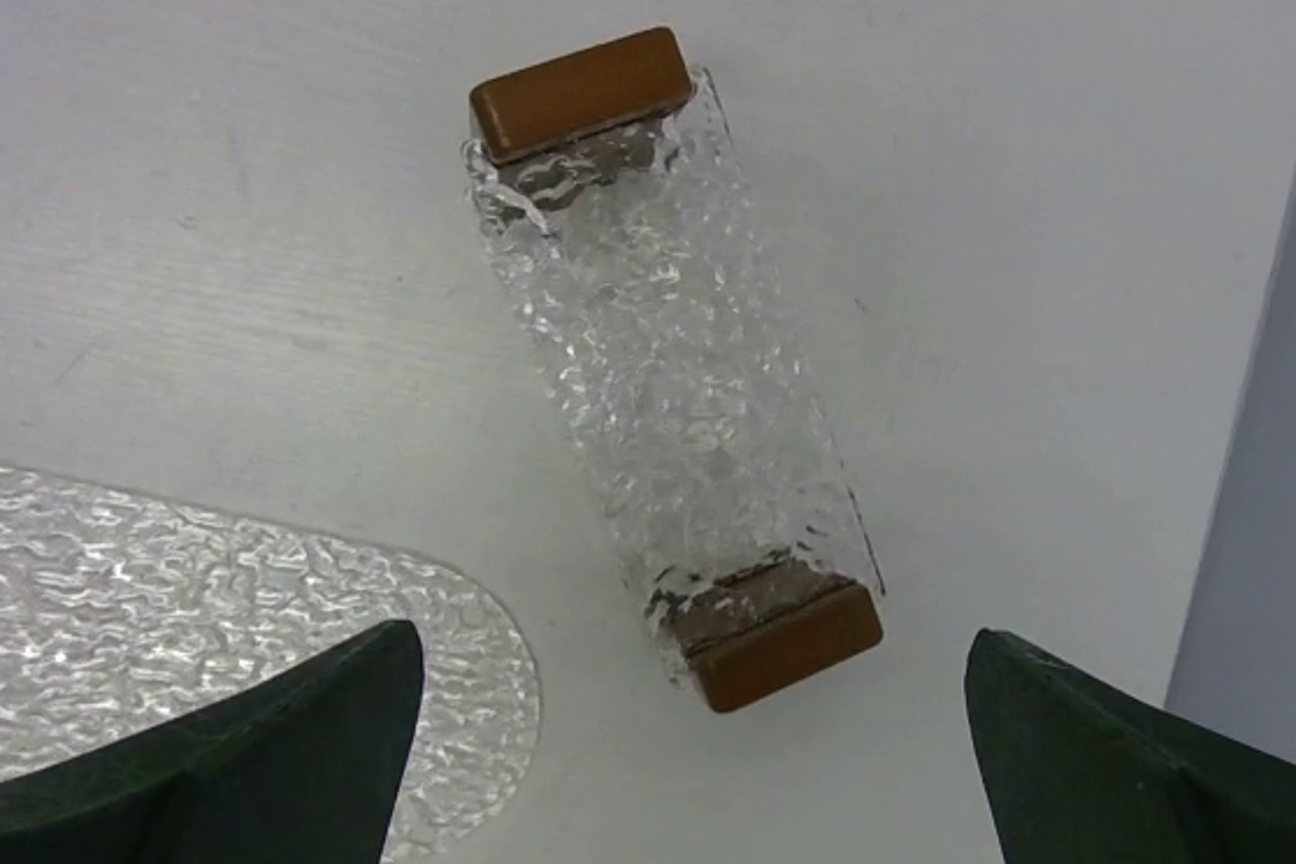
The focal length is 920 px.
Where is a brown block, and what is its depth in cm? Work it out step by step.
Position in the image: (540, 108)
Edge pixels: (480, 127), (684, 62)
Span in pixels = √((684 - 480)² + (127 - 62)²) = 214 px
True span ≈ 5.9 cm
Distance from the camera = focal length × true span / span in pixels = 920 × 5.9 / 214 = 25.4 cm
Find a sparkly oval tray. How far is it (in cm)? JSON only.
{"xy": [126, 612], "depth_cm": 30.5}
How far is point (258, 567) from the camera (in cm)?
31.3
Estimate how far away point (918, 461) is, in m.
0.362
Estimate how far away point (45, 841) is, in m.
0.063
